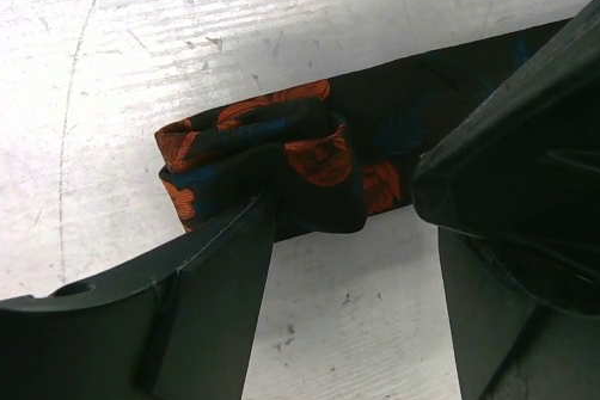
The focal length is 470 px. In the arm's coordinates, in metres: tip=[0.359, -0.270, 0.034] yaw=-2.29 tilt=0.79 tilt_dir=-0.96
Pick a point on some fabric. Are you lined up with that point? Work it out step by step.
Fabric: pixel (337, 145)
Where the gripper would land if it went straight down: (354, 205)
Error right in the picture ~ -0.008 m
Error up in the picture ~ 0.021 m
Picture right, in the arm's axes = (cos(yaw), sin(yaw)) = (cos(-2.29), sin(-2.29)) = (-0.659, -0.752)
Picture up, in the arm's axes = (-sin(yaw), cos(yaw)) = (0.752, -0.659)
Move = error right * picture right + error up * picture up = -0.008 * (-0.659, -0.752) + 0.021 * (0.752, -0.659) = (0.021, -0.008) m
New position = tip + move = (0.359, -0.270) + (0.021, -0.008) = (0.380, -0.278) m
Distance to move = sqrt(0.021**2 + (-0.008)**2) = 0.022 m
Lined up (within 0.02 m)? 0.022 >= 0.02, so no
